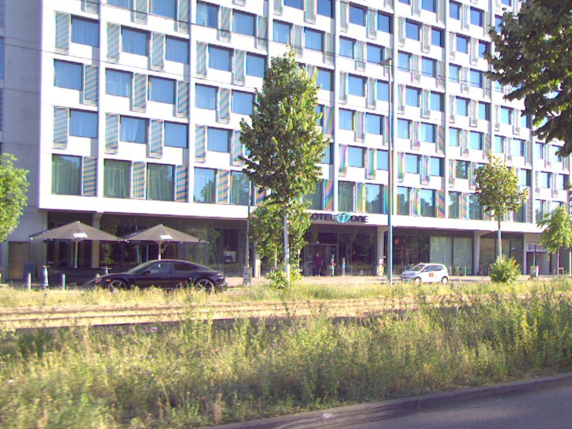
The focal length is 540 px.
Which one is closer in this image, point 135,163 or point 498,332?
point 498,332

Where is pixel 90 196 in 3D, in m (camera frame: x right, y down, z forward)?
(-12.14, -1.05, 35.54)

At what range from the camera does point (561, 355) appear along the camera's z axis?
6443 millimetres

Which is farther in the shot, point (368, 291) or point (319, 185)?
point (319, 185)

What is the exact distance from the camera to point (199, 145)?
39010 millimetres

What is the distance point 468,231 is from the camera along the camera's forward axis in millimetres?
51907

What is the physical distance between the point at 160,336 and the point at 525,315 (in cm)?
542

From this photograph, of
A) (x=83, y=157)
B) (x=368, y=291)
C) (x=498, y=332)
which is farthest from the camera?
(x=83, y=157)

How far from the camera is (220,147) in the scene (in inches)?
1557

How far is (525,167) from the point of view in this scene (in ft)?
175

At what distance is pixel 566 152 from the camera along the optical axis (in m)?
8.66

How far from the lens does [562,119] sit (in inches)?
338

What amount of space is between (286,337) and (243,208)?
1288 inches

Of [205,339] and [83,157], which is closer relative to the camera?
[205,339]

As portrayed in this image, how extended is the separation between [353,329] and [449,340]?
171 centimetres

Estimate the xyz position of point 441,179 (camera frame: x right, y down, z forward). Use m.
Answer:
(14.05, -3.09, 48.10)

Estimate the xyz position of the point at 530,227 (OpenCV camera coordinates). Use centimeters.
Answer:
(2471, 122, 5278)

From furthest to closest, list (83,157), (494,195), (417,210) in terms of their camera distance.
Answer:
(417,210), (83,157), (494,195)

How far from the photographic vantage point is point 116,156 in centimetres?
3669

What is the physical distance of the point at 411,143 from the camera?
4671cm

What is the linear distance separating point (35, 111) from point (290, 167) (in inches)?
994

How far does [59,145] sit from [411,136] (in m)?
27.5

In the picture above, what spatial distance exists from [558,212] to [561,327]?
42469mm
